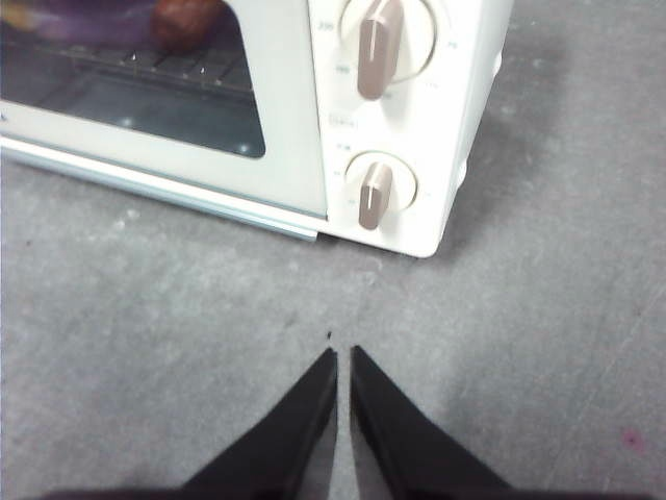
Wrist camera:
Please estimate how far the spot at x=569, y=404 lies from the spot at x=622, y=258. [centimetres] approx. 11.0 centimeters
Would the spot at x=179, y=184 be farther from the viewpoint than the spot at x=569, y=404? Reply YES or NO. YES
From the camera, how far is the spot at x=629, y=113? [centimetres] approx. 38.9 centimeters
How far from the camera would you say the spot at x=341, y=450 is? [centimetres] approx. 22.9 centimeters
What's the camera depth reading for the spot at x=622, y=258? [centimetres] approx. 29.5 centimeters
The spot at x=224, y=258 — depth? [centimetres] approx. 30.6 centimeters
